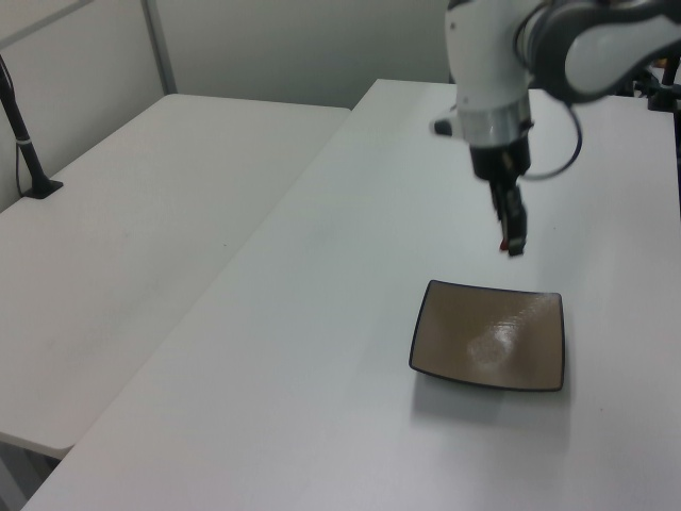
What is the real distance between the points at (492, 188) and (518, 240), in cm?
7.9
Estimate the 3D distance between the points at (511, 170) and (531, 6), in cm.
19.5
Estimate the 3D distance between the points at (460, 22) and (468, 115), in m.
0.112
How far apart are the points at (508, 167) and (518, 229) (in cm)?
9.2
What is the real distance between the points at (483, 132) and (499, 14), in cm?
13.9
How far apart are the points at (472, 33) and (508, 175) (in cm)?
18.7
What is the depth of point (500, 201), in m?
0.867
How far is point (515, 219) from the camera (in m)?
0.835
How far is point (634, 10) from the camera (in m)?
0.663
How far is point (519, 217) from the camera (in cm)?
83.3
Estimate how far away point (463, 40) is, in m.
0.745
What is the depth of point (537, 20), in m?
0.725
